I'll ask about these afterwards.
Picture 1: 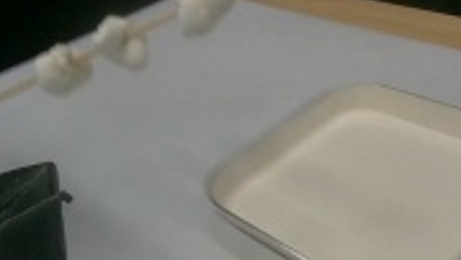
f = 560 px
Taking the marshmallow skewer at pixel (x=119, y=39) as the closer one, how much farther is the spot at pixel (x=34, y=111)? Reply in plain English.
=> 25 cm farther.
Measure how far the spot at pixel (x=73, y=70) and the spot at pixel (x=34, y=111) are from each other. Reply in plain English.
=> Looks like 26 cm.
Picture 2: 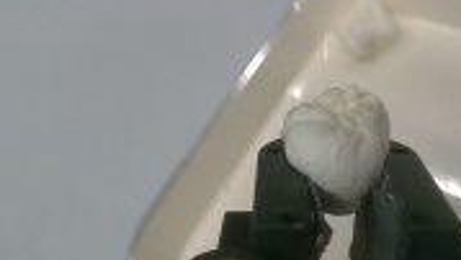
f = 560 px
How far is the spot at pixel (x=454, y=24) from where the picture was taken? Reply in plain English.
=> The depth is 19 cm.
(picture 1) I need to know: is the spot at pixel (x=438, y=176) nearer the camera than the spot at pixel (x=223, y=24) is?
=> Yes
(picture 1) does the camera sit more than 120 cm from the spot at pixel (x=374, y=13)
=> No
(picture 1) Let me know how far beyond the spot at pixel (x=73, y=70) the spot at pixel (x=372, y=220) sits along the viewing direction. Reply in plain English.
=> 5 cm behind.
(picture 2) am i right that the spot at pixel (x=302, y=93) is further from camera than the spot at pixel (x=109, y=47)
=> No
